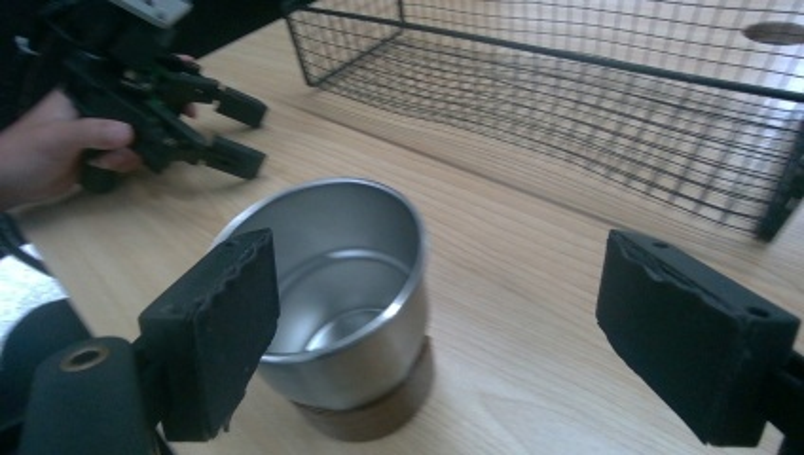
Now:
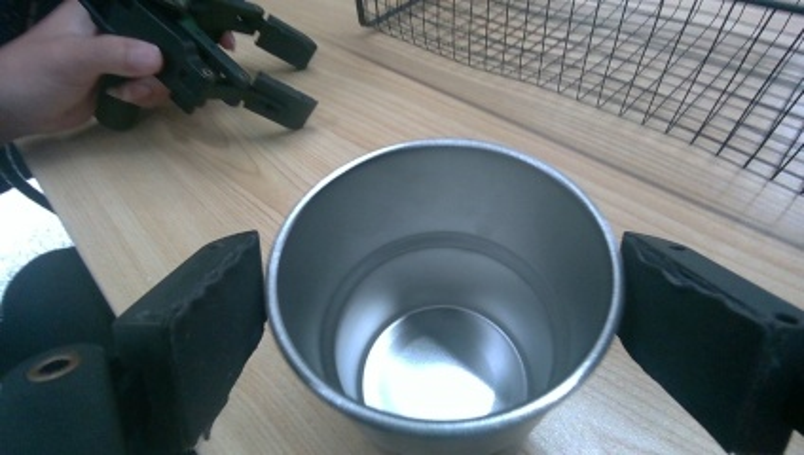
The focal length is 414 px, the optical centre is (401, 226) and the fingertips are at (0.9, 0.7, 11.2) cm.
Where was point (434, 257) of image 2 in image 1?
[351, 269]
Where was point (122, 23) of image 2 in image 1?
[98, 108]
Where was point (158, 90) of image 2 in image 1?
[130, 157]
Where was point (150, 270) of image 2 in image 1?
[129, 305]
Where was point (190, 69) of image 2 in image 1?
[155, 139]
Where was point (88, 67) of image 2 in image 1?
[70, 144]
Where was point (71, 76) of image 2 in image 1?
[56, 153]
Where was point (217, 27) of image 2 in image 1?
[179, 101]
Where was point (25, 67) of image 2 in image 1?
[18, 149]
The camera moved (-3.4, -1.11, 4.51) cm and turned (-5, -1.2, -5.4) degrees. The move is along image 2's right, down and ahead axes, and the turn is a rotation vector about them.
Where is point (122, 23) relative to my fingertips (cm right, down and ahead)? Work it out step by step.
Same point in image 1: (98, 108)
Lens distortion: small
With the camera's turn undone = (98, 108) rotated by (5, 1.2, 5.4) degrees = (116, 41)
Parallax in y = 41 - 23 = 18 px
Pixels from centre = 41 - 226 = -185 px
Depth = (focal length * move down - pixels from centre * move ahead) / parallax = (414 * (-1.11) - (-185) * 4.51) / 18 = (-459.54 - (-834.35)) / 18 = 374.81 / 18 = 20.8 cm
Right of the camera ≈ -14.2 cm
Down from the camera ≈ -10.3 cm
From the fingertips = (right, down, depth) - fingertips = (-14.2, -10.3, 20.8) - (0.9, 0.7, 11.2) = (-15.1, -11.0, 9.6) cm
Between the fingers? no
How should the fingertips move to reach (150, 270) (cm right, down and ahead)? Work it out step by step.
Same point in image 1: (129, 305)
Lens distortion: small
With the camera's turn undone = (129, 305) rotated by (5, 1.2, 5.4) degrees = (139, 243)
Parallax in y = 243 - 270 = -27 px
Pixels from centre = 243 - 226 = 17 px
Depth = (focal length * move down - pixels from centre * move ahead) / parallax = (414 * (-1.11) - 17 * 4.51) / (-27) = (-459.54 - 76.67) / (-27) = -536.21 / (-27) = 19.9 cm
Right of the camera = (x - centre x) * depth / focal length = (150 - 401) * 19.9 / 414 = -12.1 cm
Down from the camera = (y - centre y) * depth / focal length = (270 - 226) * 19.9 / 414 = 2.1 cm
From the fingertips = (right, down, depth) - fingertips = (-12.1, 2.1, 19.9) - (0.9, 0.7, 11.2) = (-13.0, 1.4, 8.7) cm
Between the fingers? no
